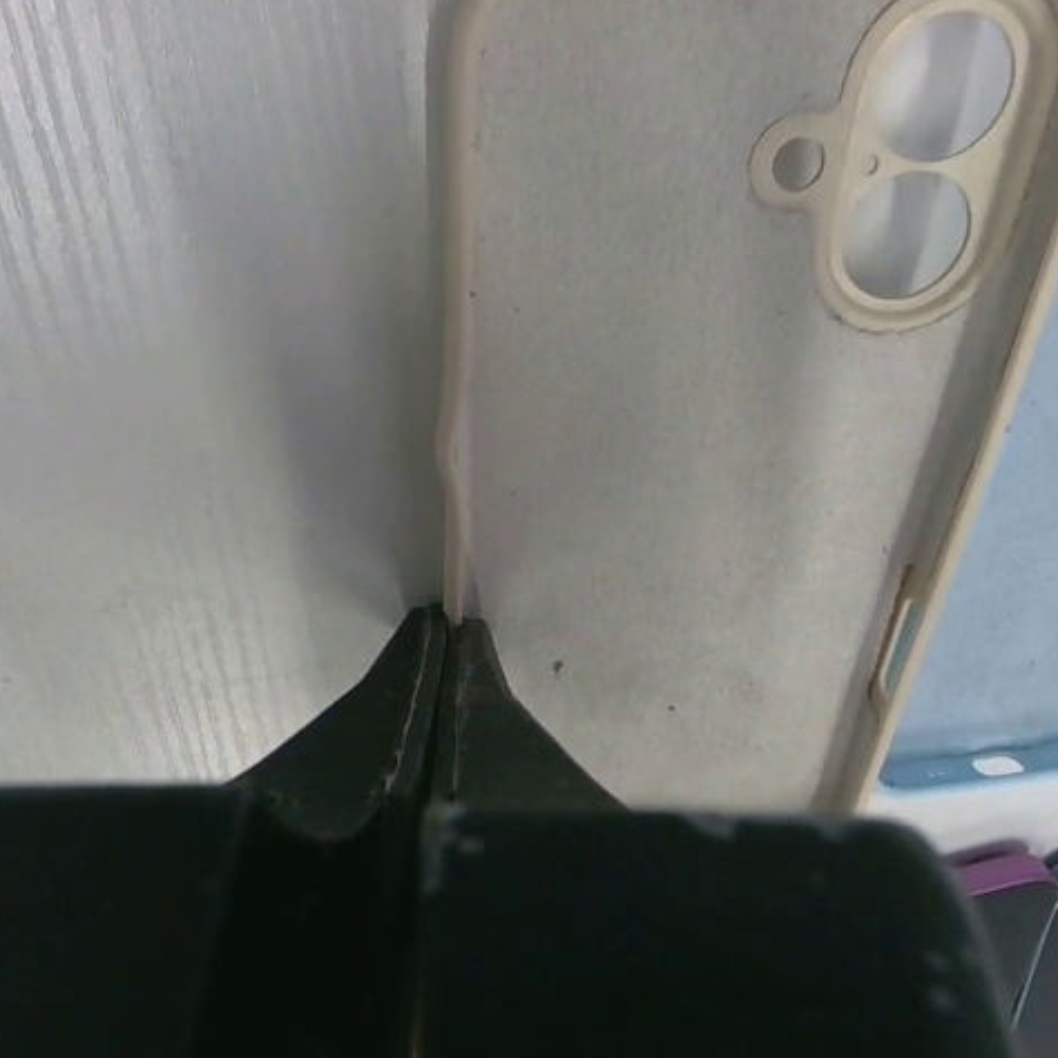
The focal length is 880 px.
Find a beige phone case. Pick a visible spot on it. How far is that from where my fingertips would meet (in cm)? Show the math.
Where the fingertips would meet: at (450, 633), depth ≈ 14.9 cm
Beige phone case: at (719, 449), depth ≈ 14.6 cm
Forward = object depth - fingertip depth = 14.6 - 14.9 = -0.3 cm
Right of the fingertips ≈ 4.5 cm
Down from the fingertips ≈ -3.1 cm
Distance = sqrt(forward^2 + right^2 + down^2) = sqrt((-0.3)^2 + 4.5^2 + (-3.1)^2) = 5.5 cm
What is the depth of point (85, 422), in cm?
12.5
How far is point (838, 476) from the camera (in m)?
0.152
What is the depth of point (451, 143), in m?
0.113
